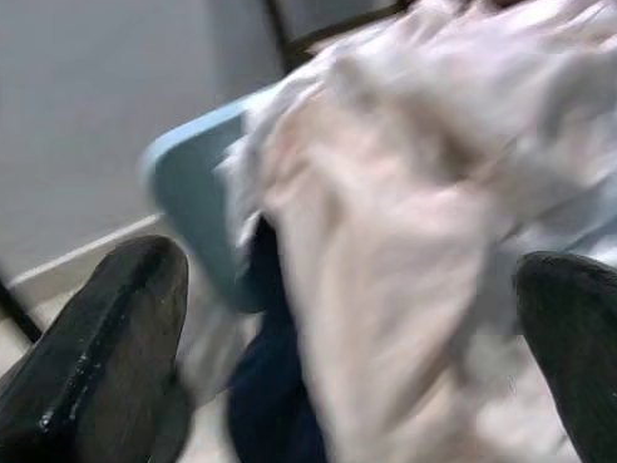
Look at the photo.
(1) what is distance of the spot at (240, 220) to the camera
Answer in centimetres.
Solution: Approximately 29.7cm.
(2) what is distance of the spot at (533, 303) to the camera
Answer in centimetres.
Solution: Approximately 9.6cm.
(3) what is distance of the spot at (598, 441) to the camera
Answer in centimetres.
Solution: Approximately 7.7cm.
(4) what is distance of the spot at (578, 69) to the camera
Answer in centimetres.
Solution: Approximately 17.2cm.
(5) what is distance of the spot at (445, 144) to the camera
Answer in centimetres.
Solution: Approximately 18.5cm.
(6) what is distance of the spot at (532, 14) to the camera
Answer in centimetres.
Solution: Approximately 25.7cm.
